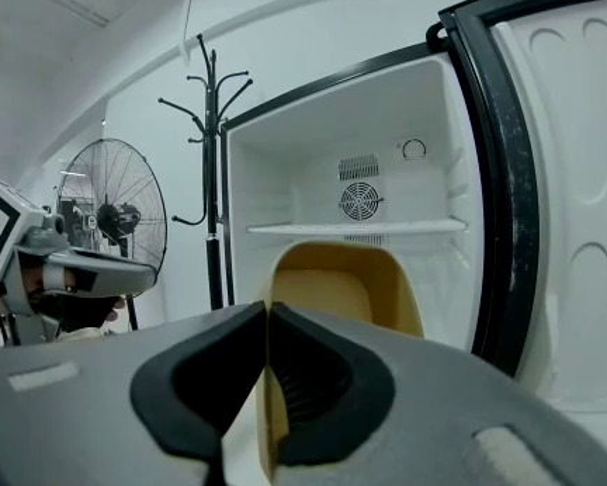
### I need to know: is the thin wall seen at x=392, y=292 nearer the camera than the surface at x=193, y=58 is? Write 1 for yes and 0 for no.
1

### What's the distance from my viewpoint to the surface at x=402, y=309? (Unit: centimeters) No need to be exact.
It's roughly 16 cm from the lens.

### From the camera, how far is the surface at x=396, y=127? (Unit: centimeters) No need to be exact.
Approximately 35 cm.

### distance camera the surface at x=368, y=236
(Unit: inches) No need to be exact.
Close to 18 in.

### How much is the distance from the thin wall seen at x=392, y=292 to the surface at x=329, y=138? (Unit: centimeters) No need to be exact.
About 34 cm.

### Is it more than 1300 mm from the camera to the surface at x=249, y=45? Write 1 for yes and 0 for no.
0

